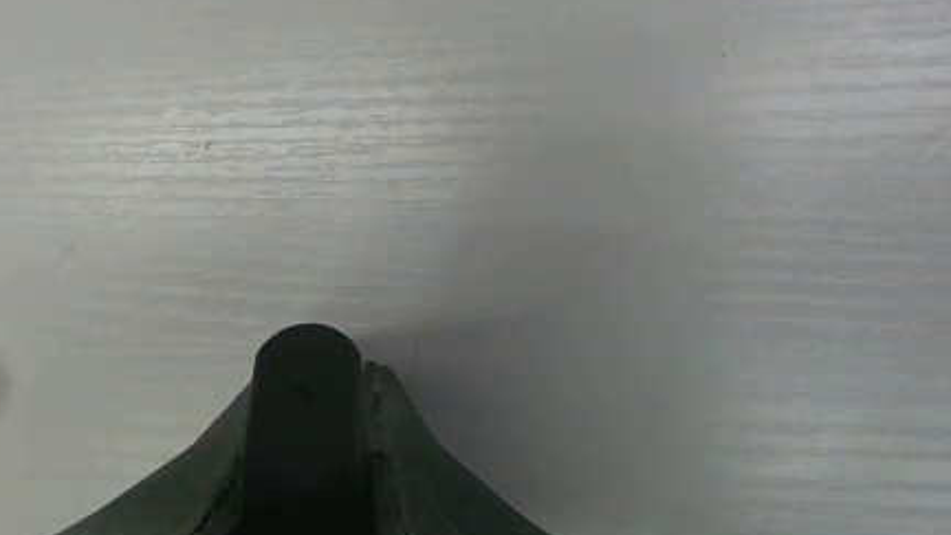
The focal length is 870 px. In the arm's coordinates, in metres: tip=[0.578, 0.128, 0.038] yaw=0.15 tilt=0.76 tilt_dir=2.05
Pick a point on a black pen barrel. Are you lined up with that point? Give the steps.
Black pen barrel: pixel (304, 470)
Going straight down, the gripper lands at: (331, 381)
Gap right in the image ≈ 0.015 m (measured in the arm's xy plane; from this camera angle, the point appears left of the landing spot)
Gap up in the image ≈ 0.007 m (measured in the arm's xy plane; from this camera angle, the point appears below the landing spot)
Image right, in the arm's axes = (cos(yaw), sin(yaw)) = (cos(0.15), sin(0.15)) = (0.989, 0.149)
Image up, in the arm's axes = (-sin(yaw), cos(yaw)) = (-0.149, 0.989)
Move = gap right * image right + gap up * image up = 0.015 * (0.989, 0.149) + 0.007 * (-0.149, 0.989) = (0.014, 0.009) m
Target = tip + move = (0.578, 0.128) + (0.014, 0.009) = (0.592, 0.137) m
Length of the move = sqrt(0.014^2 + 0.009^2) = 0.017 m
Lined up (within 0.02 m)? 0.017 < 0.02, so yes
